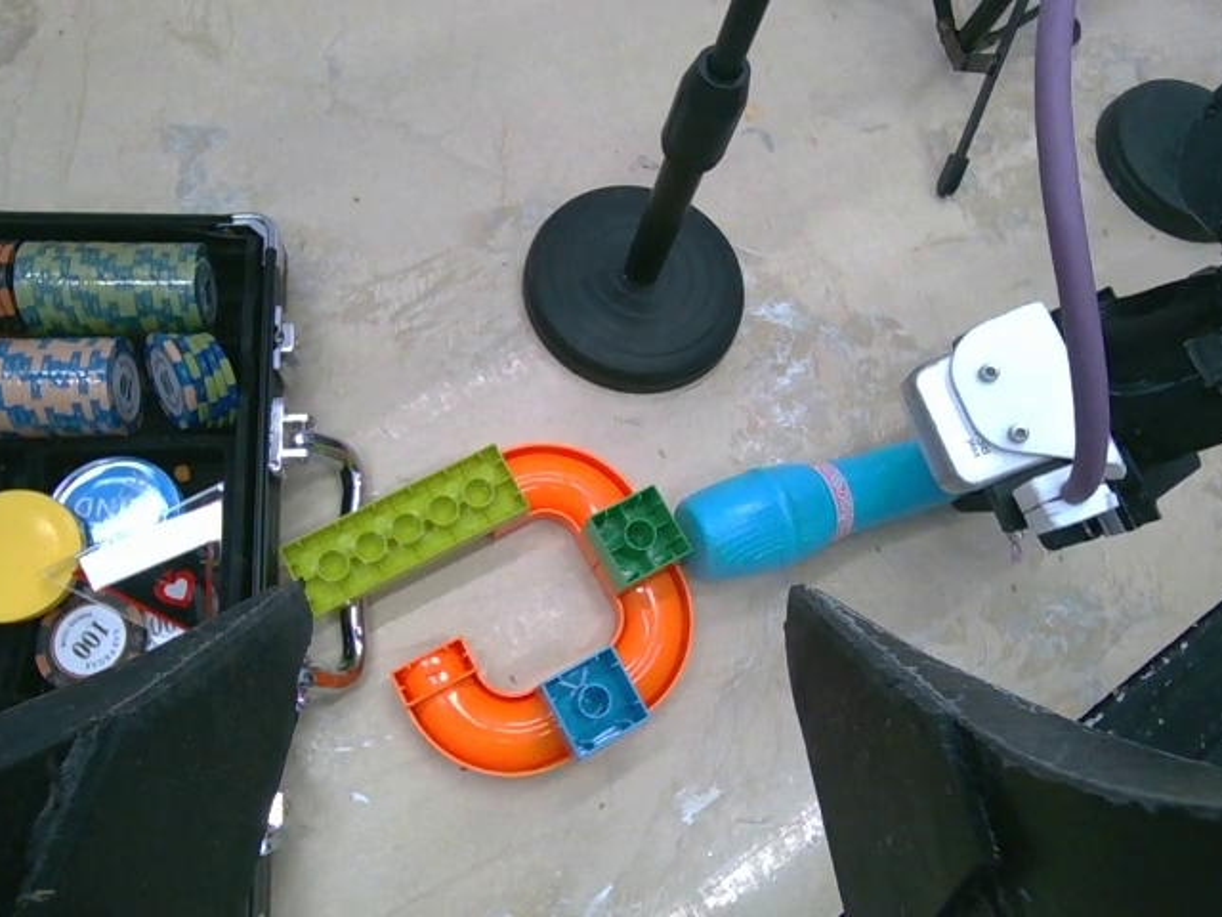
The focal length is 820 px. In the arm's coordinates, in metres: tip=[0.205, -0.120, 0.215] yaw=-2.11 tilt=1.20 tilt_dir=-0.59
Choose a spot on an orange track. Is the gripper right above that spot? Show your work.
Orange track: pixel (663, 640)
Where the gripper would land: (499, 690)
Gap right in the image ≈ 0.068 m
Gap up in the image ≈ 0.022 m
Image right, in the arm's axes = (cos(yaw), sin(yaw)) = (cos(-2.11), sin(-2.11)) = (-0.513, -0.858)
Image up, in the arm's axes = (-sin(yaw), cos(yaw)) = (0.858, -0.513)
Move = gap right × image right + gap up × image up = 0.068 × (-0.513, -0.858) + 0.022 × (0.858, -0.513) = (-0.016, -0.070) m
Target = tip + move = (0.205, -0.120) + (-0.016, -0.070) = (0.189, -0.190) m
Length of the move = √((-0.016)² + (-0.070)²) = 0.072 m
Lined up (within 0.02 m)? 0.072 ≥ 0.02, so no
